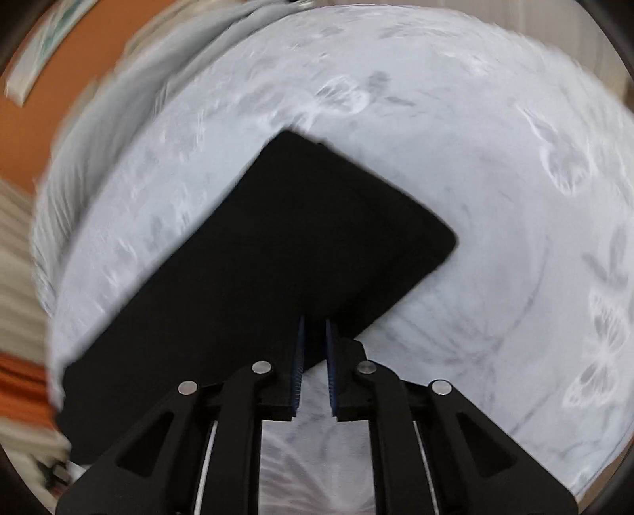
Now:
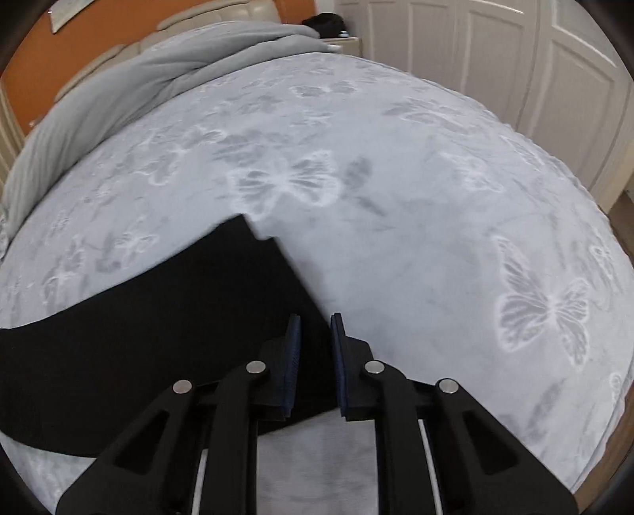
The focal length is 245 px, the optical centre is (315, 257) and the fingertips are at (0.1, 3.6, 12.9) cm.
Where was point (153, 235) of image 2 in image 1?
[200, 191]
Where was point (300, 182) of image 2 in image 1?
[329, 102]
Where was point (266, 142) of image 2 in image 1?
[282, 87]
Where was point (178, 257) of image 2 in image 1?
[228, 201]
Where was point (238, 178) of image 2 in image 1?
[268, 120]
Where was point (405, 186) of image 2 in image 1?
[423, 81]
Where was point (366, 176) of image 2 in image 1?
[386, 83]
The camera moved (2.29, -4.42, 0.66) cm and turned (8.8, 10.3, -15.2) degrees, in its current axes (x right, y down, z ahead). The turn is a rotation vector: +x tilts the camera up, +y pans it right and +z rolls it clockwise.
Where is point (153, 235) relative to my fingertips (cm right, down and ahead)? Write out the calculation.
Same point in image 1: (200, 191)
Lens distortion: too large to triangulate
Estimated depth: about 20.6 cm
Right of the camera: about -16.3 cm
Down from the camera: about -2.2 cm
From the fingertips = (right, down, depth) - fingertips = (-16.3, -2.2, 20.6) - (0.1, 3.6, 12.9) = (-16.4, -5.8, 7.7) cm
Between the fingers? no
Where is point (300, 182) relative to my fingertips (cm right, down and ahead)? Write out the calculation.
Same point in image 1: (329, 102)
Lens distortion: too large to triangulate
Estimated depth: about 21.5 cm
Right of the camera: about -1.3 cm
Down from the camera: about -6.8 cm
From the fingertips = (right, down, depth) - fingertips = (-1.3, -6.8, 21.5) - (0.1, 3.6, 12.9) = (-1.4, -10.4, 8.6) cm
Between the fingers? no
